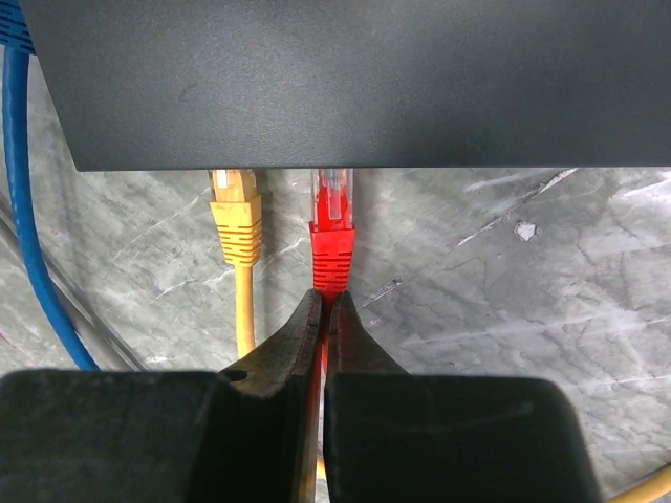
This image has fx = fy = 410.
the spot at (553, 197) further from lens than the spot at (117, 388)
Return a boolean.

True

what depth is the spot at (326, 66) at
Report lengths in centimetres.

9.3 cm

Determine whether the spot at (488, 123) is located at a distance greater than 20 cm from the camera. Return a boolean.

False

